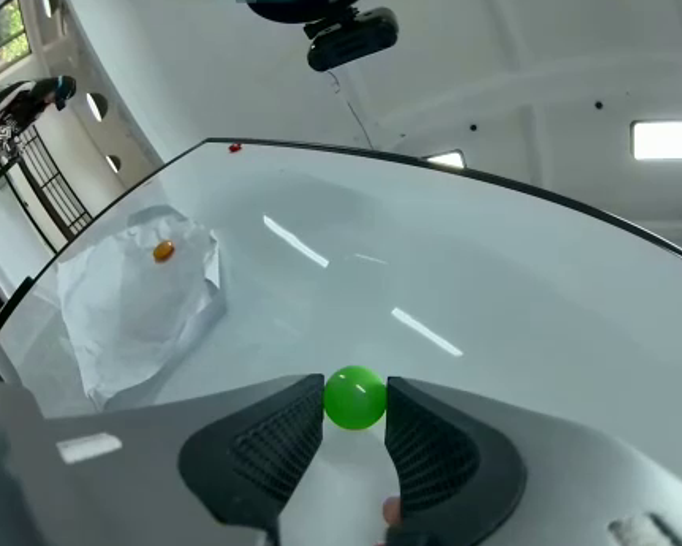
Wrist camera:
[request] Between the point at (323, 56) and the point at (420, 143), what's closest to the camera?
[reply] The point at (323, 56) is closest.
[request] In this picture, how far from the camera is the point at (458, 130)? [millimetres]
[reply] 1884 millimetres or so.
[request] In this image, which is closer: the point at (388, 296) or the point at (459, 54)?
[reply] I'd say the point at (388, 296).
